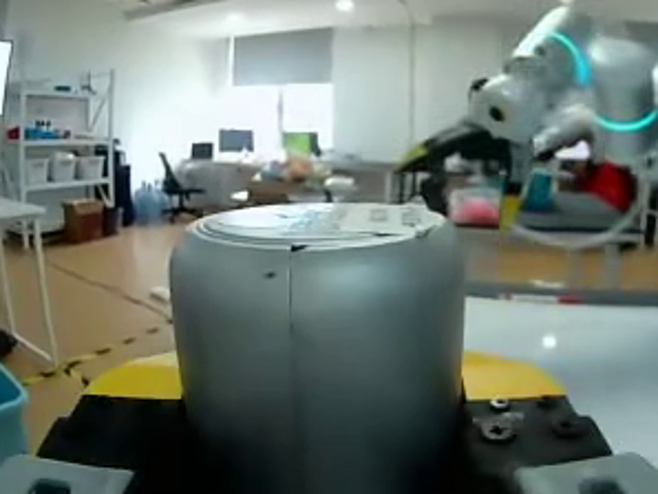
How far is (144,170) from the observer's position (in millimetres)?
5290

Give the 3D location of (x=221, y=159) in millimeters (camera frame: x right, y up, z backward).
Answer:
(-1323, 1049, -5588)

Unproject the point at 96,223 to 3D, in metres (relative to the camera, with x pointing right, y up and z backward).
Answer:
(-2.301, 0.148, -4.242)

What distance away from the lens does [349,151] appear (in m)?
5.135

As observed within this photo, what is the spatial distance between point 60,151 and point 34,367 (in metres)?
3.226

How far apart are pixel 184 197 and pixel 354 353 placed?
18.972 ft

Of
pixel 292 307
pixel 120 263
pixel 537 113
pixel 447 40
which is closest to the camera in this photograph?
pixel 292 307

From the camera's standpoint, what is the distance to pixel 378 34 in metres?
4.740

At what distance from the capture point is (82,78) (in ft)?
14.312

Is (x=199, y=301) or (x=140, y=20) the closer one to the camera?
(x=199, y=301)

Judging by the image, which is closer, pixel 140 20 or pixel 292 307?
pixel 292 307

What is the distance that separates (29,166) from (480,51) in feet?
15.420

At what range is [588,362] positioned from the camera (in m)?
0.527

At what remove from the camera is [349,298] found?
6.8cm

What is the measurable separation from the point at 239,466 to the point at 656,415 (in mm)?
493

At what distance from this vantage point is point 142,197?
5.069m

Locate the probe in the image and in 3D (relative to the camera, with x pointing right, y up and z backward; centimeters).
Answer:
(314,448), at (-0.2, -3.3, -7.2)

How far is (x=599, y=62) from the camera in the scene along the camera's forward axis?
529 mm
